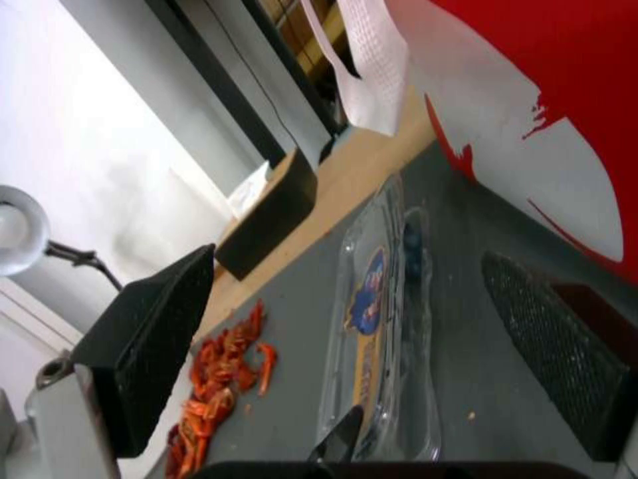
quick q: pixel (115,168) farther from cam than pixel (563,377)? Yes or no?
yes

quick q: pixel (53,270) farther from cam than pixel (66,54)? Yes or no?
yes

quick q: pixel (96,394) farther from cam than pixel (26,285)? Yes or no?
no

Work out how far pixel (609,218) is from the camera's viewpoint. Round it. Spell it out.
sixteen centimetres

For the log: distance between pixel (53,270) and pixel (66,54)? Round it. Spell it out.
fifty-four centimetres

